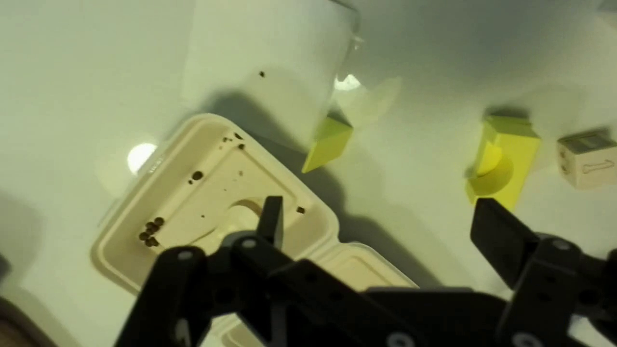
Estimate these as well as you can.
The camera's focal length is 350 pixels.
* **camera range to the white paper napkin seen at column 265, row 43:** 0.28 metres
* **depth reading for the wooden cube seen at column 590, row 161:** 0.26 metres
* **camera-nearest of the yellow notched block seen at column 521, row 153 and the pale spoon seen at column 241, row 220:** the yellow notched block
